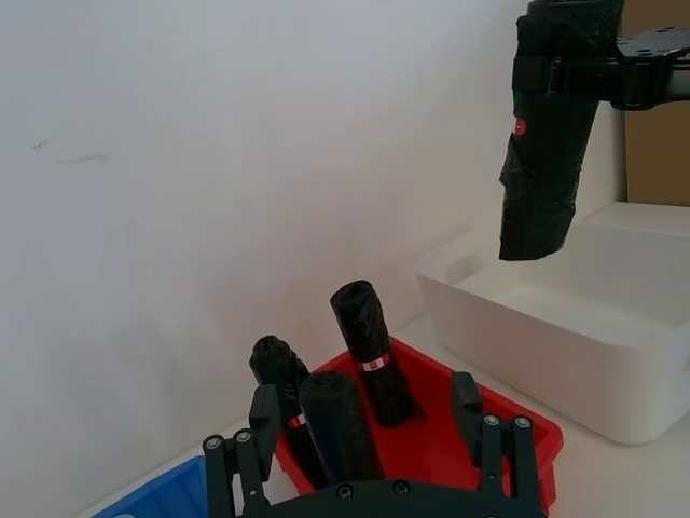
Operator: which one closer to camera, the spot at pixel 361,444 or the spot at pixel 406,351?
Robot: spot at pixel 361,444
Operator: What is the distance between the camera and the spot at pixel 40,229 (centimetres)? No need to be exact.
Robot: 40
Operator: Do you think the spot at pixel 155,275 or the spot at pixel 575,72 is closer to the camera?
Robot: spot at pixel 575,72
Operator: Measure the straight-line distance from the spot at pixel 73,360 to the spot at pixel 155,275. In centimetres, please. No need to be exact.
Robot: 12
